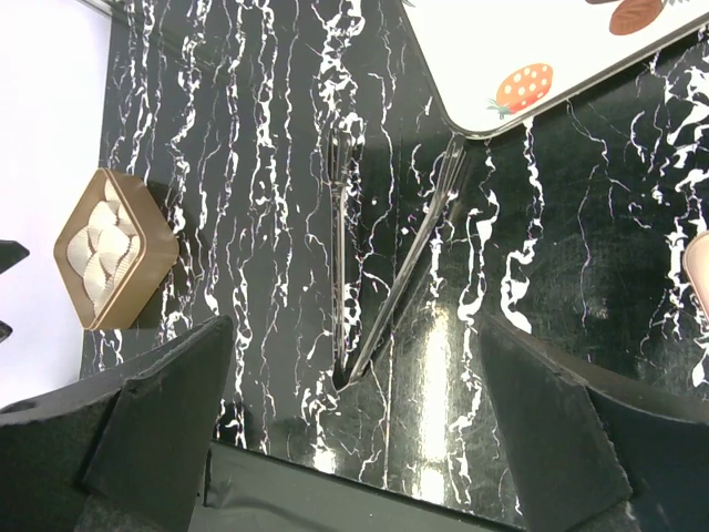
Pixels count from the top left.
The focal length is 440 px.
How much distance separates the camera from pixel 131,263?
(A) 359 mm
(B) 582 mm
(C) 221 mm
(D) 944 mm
B
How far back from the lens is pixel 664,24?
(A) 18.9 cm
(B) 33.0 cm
B
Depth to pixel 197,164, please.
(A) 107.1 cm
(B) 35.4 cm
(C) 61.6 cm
C
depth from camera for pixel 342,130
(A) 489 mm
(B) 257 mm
A
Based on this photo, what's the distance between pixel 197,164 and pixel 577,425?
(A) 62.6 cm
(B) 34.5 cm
A
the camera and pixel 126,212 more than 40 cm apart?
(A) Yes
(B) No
A
